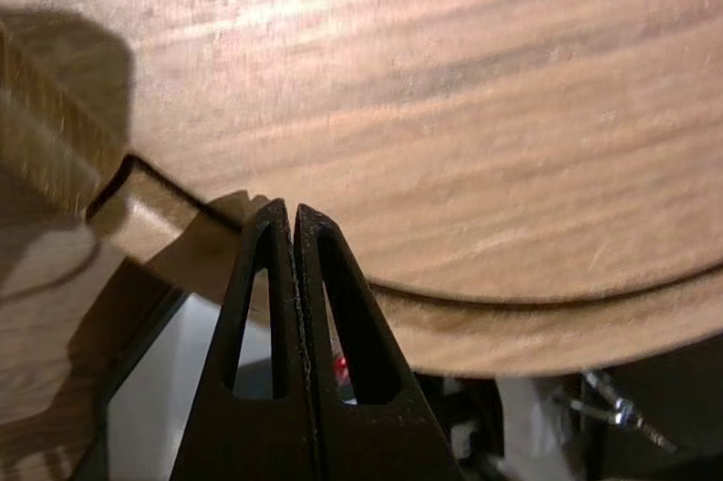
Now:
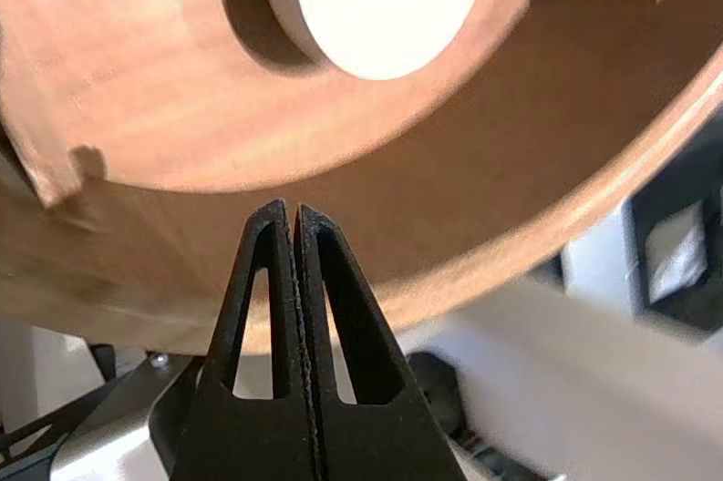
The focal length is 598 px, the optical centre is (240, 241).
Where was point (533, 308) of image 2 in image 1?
out of view
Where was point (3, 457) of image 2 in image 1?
out of view
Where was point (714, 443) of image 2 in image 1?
out of view
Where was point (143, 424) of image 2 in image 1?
out of view
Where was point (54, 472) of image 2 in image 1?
out of view
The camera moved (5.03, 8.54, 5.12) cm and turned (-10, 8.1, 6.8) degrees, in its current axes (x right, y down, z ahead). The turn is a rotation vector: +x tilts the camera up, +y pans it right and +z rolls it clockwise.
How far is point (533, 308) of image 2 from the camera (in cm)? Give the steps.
Match in image 1: out of view, so can't triangulate
Depth by eye ≈ 27.6 cm
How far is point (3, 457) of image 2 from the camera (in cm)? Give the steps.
Match in image 1: out of view, so can't triangulate
Depth by eye ≈ 30.9 cm
